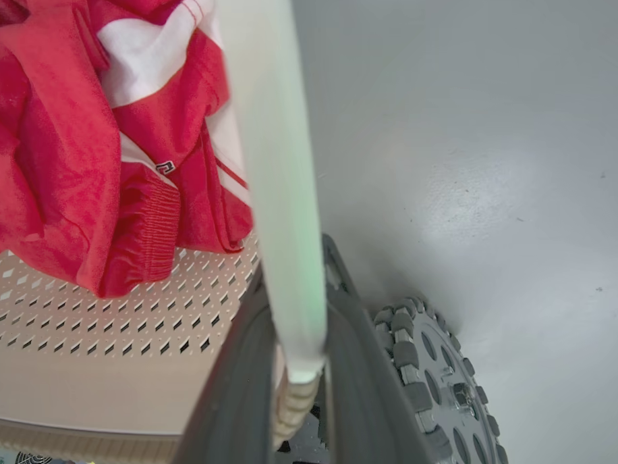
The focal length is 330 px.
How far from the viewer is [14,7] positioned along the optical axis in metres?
0.18

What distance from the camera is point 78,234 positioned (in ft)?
0.65

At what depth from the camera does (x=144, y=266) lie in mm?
208

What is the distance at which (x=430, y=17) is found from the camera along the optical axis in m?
0.22

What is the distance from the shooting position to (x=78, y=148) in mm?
186

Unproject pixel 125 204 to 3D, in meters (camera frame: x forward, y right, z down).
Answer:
(0.204, -0.117, -0.017)

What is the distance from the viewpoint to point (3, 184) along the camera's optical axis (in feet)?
0.58

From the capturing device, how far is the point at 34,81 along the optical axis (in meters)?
0.18

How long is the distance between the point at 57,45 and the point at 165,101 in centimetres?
6.2

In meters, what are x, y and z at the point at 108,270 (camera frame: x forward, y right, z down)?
(0.200, -0.126, 0.024)

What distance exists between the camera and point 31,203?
0.617ft

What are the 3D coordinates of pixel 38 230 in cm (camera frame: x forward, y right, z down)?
(19.4, -16.8, -0.1)

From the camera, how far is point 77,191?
0.19 meters
